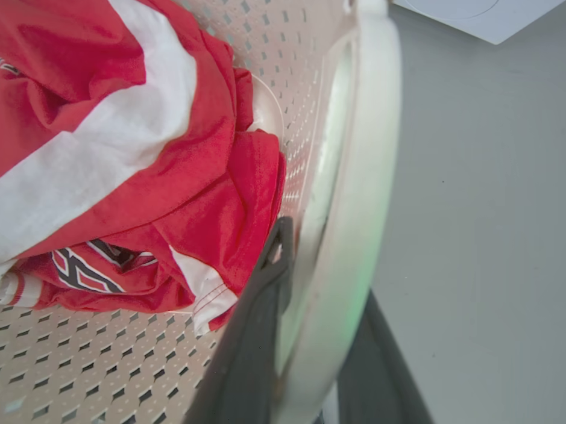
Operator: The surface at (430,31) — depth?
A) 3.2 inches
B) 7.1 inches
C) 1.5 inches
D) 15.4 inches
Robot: D
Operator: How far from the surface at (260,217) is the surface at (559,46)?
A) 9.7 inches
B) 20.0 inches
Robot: B
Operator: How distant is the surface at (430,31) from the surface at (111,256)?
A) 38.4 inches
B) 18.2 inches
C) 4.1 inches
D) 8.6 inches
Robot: B
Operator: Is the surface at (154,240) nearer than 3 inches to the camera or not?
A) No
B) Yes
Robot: A
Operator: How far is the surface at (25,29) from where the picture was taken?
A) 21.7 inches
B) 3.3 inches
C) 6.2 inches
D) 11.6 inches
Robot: C
